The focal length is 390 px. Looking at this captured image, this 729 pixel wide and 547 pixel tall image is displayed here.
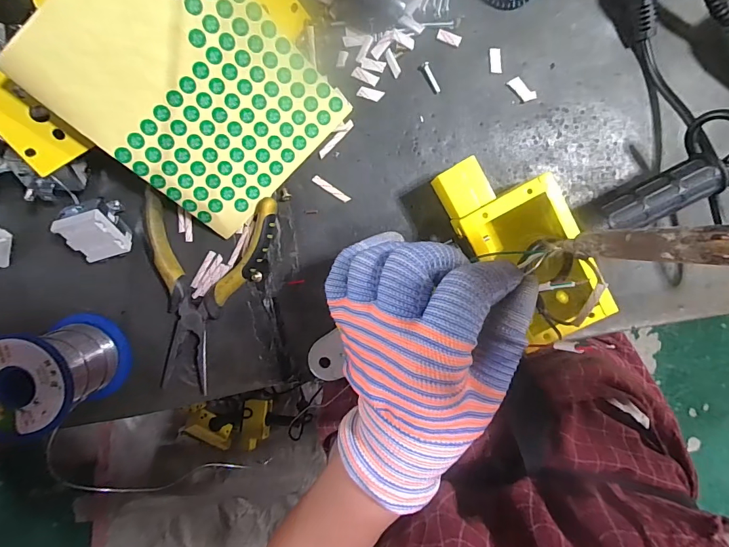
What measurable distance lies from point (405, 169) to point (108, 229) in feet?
0.69

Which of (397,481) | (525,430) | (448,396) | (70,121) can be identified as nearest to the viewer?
(448,396)

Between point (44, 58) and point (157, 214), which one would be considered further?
point (157, 214)

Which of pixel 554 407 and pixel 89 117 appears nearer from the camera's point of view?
pixel 89 117

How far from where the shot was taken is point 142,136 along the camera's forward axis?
0.24 m

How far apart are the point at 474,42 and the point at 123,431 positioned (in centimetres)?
131.3

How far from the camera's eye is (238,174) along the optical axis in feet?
0.88

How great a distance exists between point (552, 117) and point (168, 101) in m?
0.26

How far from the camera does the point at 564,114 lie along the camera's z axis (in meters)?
0.28

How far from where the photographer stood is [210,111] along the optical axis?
0.822 feet

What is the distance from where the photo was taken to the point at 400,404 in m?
0.18

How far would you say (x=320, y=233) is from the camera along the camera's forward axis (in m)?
0.28

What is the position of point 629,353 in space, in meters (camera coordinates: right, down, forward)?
(0.288, 0.087, 0.429)

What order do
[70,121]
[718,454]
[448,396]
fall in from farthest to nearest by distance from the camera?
[718,454] > [70,121] > [448,396]

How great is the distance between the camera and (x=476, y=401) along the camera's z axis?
184 millimetres

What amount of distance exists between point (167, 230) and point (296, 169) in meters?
0.10

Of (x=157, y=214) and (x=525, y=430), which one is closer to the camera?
(x=157, y=214)

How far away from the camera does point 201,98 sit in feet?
0.81

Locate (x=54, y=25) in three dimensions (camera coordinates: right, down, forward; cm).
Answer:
(-16.7, -13.3, 20.5)

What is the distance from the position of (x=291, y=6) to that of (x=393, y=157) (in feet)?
0.40

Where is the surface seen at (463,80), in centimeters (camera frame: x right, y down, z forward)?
(7.0, -13.8, 27.7)

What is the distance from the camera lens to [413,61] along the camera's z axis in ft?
0.90

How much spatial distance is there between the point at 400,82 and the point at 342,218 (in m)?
0.10
